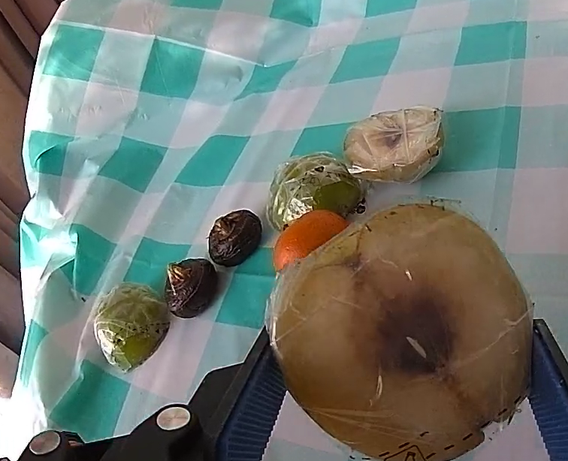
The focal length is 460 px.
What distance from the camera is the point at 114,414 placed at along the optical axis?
288mm

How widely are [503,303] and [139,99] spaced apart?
1.381ft

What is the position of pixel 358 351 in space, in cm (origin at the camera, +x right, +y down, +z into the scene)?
(1.5, 2.6, 9.8)

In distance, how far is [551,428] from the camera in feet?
0.26

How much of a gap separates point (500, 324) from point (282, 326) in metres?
0.05

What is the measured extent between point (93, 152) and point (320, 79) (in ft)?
0.81

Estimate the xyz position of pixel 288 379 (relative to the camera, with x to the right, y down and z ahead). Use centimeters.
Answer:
(0.0, 3.5, 10.5)

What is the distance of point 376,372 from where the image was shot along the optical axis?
9.7 cm

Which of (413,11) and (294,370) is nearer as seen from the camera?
(294,370)

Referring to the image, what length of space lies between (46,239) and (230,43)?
0.28 m

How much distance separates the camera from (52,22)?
416 millimetres

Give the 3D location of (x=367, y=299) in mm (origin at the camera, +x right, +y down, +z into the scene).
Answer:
(18, 15, 100)

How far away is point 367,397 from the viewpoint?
0.317 feet

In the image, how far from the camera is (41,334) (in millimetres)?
343

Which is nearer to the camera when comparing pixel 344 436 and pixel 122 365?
pixel 344 436

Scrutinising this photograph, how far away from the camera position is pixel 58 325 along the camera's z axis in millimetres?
357

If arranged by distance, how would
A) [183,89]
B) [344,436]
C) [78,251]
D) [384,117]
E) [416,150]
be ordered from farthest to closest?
[183,89]
[78,251]
[384,117]
[416,150]
[344,436]

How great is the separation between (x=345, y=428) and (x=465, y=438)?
2.7 cm

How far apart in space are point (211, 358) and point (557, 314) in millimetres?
194

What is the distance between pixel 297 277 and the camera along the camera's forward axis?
11.0cm

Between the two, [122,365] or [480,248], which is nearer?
[480,248]

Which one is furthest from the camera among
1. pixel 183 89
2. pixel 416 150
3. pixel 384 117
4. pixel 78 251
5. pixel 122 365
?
pixel 183 89

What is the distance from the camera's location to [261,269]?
0.29 meters
